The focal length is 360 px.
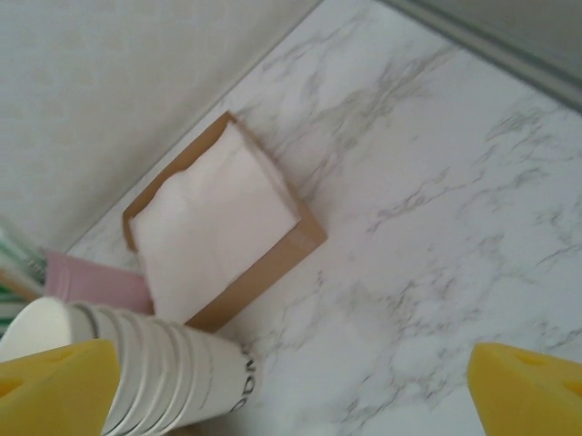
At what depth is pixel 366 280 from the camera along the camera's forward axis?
13.57 inches

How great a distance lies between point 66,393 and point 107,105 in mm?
538

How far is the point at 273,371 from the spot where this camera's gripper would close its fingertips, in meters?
0.29

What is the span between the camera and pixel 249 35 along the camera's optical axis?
0.54m

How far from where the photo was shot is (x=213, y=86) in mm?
571

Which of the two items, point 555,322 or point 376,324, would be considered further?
point 376,324

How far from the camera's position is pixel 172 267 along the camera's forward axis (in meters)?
0.42

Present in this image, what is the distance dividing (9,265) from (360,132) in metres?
0.36

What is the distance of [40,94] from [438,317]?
1.791 ft

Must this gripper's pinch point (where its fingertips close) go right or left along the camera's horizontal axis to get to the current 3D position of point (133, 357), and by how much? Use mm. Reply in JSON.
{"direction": "left", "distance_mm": 104}

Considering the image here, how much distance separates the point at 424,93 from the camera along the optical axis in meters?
0.39

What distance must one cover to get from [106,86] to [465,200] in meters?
0.48

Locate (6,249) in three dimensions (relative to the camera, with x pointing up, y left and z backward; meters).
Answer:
(-0.025, 0.253, -0.317)

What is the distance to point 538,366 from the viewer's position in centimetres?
7.5

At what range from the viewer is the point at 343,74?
45.5 cm

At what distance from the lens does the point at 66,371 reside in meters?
0.07

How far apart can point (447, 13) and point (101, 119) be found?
0.49 m

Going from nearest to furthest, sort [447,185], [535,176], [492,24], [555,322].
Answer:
[555,322]
[535,176]
[447,185]
[492,24]

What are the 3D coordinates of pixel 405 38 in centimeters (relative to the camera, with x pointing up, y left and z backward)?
(21.8, -13.6, -42.5)

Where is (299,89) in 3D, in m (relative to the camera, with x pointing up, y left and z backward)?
(0.178, -0.011, -0.484)

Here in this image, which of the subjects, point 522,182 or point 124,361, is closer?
point 124,361

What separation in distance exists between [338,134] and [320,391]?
277 mm

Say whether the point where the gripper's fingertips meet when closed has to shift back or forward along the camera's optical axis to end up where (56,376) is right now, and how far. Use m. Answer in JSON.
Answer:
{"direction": "back", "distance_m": 0.022}

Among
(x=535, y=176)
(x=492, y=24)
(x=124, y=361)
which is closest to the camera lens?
(x=124, y=361)

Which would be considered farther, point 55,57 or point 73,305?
point 55,57

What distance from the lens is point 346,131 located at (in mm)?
419

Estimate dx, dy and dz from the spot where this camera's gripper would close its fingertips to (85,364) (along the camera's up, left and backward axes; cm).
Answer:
(0.3, 4.7, 1.3)
